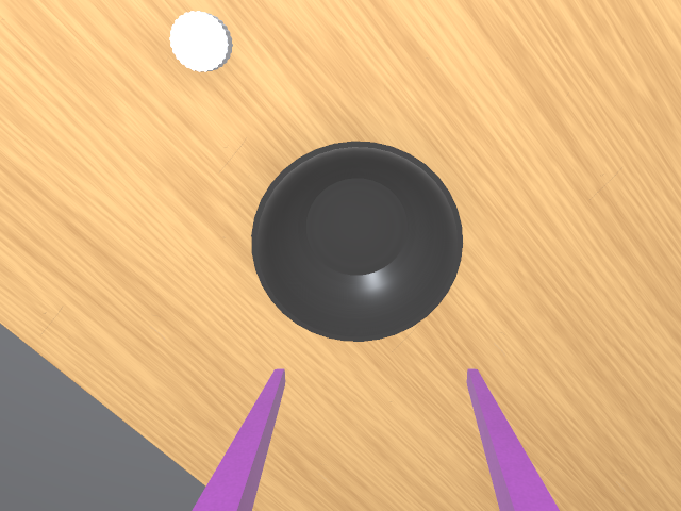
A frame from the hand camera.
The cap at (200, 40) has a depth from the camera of 28.9 centimeters.
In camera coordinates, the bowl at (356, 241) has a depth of 33.3 centimeters.
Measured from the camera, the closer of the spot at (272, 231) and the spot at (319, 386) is the spot at (272, 231).
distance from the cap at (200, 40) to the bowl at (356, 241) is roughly 13.8 centimeters
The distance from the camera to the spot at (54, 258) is 34.4 centimeters.
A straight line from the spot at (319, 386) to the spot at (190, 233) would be 13.2 centimeters long.
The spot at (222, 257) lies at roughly 34.2 centimeters from the camera.
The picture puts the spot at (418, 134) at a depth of 31.5 centimeters.
